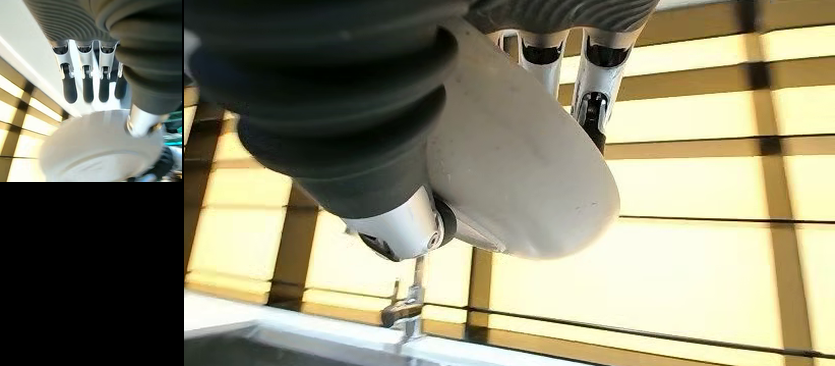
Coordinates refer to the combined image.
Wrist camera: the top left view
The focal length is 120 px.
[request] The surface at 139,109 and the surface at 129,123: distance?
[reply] 0.038 m
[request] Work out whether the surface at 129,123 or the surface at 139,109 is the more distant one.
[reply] the surface at 129,123
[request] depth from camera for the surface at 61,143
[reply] 0.164 m
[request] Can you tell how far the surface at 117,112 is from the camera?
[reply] 0.151 m
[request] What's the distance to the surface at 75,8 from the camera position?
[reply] 0.069 m
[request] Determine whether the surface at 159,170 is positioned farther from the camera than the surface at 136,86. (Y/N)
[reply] Y
